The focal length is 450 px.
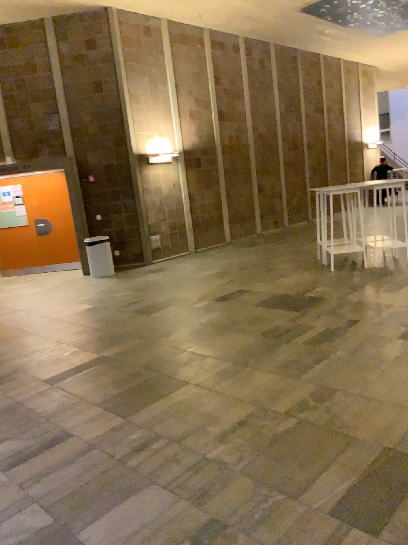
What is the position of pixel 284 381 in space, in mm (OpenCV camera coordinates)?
(579, 810, 3199)

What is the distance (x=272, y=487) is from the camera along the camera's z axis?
2.13 meters

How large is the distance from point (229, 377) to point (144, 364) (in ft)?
2.67

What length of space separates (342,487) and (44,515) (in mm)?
1400

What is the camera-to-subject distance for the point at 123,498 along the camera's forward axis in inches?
85.9

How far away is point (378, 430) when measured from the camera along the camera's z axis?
2.47m

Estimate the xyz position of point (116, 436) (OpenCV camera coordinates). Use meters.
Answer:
(-0.52, 1.03, 2.74)

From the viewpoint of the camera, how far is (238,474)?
225cm

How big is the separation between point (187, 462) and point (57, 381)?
1682 millimetres

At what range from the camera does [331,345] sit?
374cm

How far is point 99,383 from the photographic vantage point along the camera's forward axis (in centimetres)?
354

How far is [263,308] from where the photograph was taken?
4.93m

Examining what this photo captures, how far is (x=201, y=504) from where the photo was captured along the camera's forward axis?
2.07m

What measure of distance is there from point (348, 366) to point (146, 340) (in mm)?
1936

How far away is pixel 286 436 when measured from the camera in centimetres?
252

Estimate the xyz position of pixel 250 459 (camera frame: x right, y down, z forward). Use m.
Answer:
(0.25, 1.01, 2.35)
